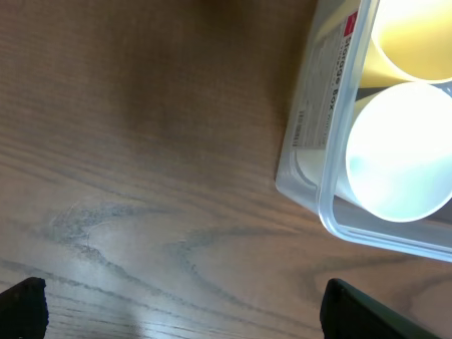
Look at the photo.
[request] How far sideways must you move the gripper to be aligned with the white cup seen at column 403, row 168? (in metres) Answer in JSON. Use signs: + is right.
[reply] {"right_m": 0.131}
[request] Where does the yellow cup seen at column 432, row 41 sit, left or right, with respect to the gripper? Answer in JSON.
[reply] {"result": "right"}
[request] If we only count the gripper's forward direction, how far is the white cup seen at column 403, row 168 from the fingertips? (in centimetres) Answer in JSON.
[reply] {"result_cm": 10.4}
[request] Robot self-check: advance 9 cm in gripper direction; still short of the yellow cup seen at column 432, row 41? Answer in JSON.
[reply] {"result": true}
